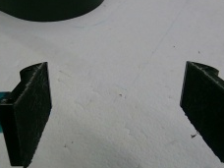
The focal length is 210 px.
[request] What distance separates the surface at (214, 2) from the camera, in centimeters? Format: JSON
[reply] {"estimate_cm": 29.4}
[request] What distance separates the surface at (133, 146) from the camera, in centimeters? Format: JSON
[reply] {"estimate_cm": 15.1}
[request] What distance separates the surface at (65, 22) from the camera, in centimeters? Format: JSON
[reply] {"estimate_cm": 25.0}
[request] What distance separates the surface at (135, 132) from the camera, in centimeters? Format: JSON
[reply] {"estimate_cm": 15.9}
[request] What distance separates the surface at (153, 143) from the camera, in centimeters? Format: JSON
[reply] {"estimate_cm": 15.4}
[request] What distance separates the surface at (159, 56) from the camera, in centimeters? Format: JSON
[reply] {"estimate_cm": 21.6}
